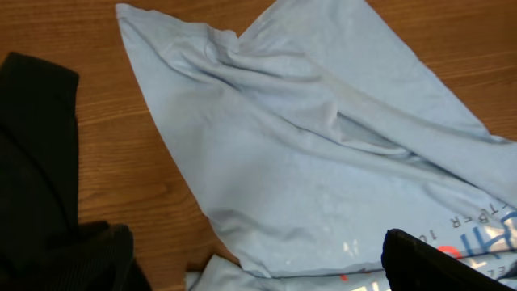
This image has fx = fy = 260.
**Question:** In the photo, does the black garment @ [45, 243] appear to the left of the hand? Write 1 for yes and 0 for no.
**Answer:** 1

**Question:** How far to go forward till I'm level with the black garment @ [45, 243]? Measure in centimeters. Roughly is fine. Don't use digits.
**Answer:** fourteen centimetres

